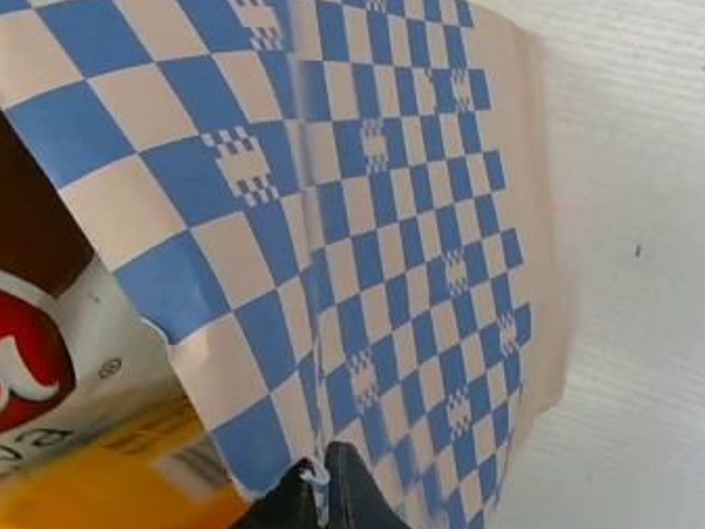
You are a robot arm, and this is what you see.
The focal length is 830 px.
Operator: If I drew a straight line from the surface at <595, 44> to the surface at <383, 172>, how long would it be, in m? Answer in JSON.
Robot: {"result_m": 0.16}
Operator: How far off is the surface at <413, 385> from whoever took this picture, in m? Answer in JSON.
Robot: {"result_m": 0.21}
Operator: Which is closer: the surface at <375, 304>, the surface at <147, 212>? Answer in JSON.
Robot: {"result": "surface at <147, 212>"}
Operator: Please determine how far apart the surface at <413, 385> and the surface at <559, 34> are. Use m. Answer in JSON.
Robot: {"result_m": 0.19}
